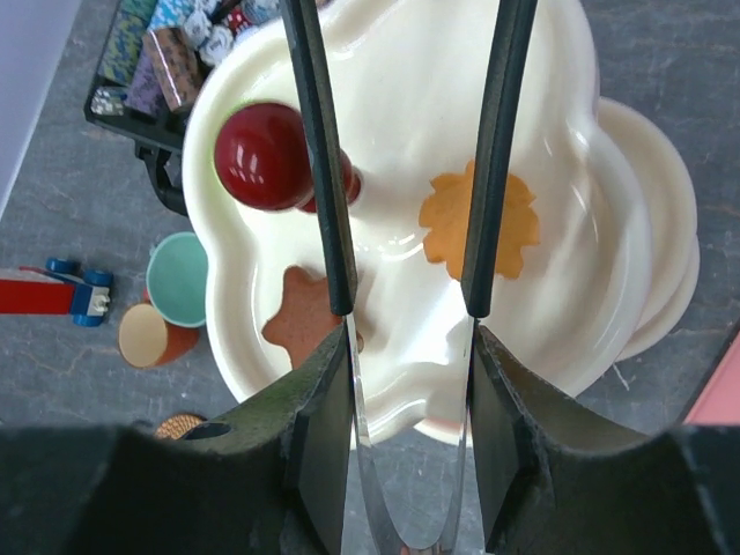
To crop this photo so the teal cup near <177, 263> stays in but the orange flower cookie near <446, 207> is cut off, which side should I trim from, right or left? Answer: Right
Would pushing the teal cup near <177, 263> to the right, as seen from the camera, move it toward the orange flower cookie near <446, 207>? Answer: Yes
